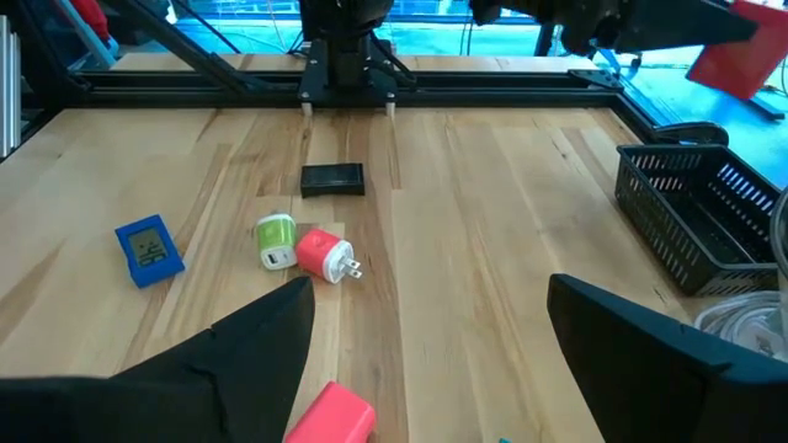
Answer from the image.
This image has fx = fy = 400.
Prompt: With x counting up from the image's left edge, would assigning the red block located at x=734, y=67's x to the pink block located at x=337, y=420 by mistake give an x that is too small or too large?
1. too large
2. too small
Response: 1.

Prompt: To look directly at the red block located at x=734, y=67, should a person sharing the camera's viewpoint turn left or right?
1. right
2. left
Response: 1.

